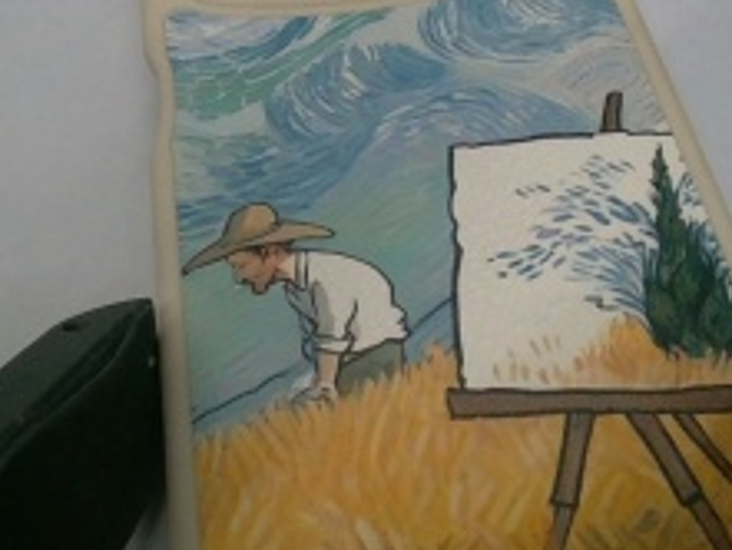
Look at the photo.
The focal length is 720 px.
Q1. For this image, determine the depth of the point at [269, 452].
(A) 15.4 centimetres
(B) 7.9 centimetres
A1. B

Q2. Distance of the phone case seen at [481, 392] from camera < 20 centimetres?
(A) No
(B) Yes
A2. B

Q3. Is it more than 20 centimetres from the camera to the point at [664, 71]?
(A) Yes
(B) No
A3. B

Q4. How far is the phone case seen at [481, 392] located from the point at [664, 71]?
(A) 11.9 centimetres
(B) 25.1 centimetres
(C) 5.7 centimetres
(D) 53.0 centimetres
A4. C

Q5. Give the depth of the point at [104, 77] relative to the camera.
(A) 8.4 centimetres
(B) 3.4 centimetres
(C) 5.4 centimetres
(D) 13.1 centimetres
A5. D

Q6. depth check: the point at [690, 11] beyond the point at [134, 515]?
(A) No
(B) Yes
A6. B

